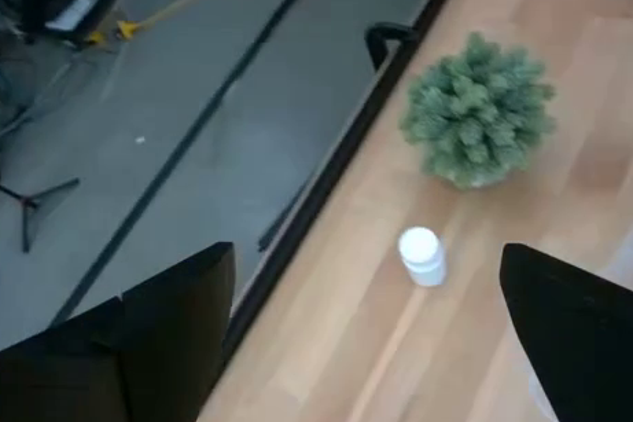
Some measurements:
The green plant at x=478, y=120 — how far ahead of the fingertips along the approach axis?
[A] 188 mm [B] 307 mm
B
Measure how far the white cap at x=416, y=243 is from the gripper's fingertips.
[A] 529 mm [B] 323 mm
B
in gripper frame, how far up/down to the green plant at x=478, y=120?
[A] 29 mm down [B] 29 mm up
A
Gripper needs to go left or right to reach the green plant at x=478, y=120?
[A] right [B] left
A
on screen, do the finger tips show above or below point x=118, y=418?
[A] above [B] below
A
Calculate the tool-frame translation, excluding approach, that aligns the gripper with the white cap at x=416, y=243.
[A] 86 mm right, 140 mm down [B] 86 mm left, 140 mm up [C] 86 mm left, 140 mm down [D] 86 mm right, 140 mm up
A
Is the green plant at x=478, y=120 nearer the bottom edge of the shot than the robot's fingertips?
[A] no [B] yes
A
